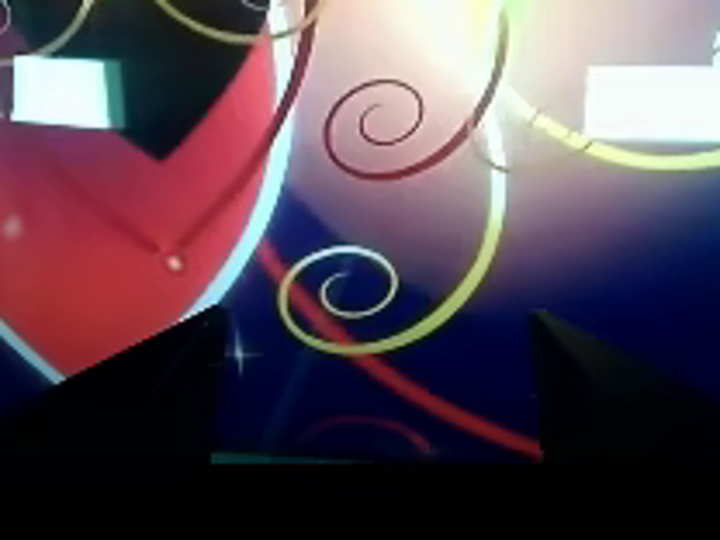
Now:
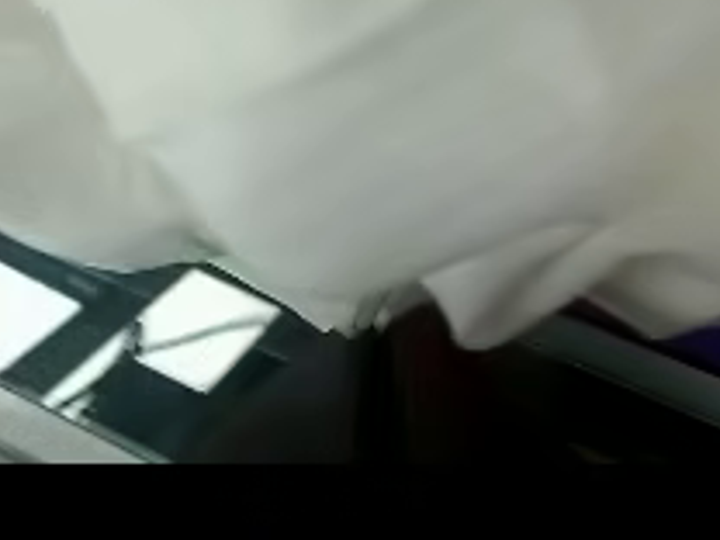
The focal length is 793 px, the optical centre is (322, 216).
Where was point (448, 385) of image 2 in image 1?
on the gripper
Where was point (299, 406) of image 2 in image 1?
on the gripper
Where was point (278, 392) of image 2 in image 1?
on the gripper
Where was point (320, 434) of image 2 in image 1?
on the gripper
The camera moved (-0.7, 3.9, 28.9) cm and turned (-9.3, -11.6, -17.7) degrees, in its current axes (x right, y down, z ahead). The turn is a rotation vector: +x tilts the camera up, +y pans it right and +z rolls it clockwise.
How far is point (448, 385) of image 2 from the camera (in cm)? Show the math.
Same point in image 1: it moves with the camera, so can't triangulate
Estimated depth: about 12.5 cm
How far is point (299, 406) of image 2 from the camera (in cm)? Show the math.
Same point in image 1: it moves with the camera, so can't triangulate
Estimated depth: about 11.6 cm
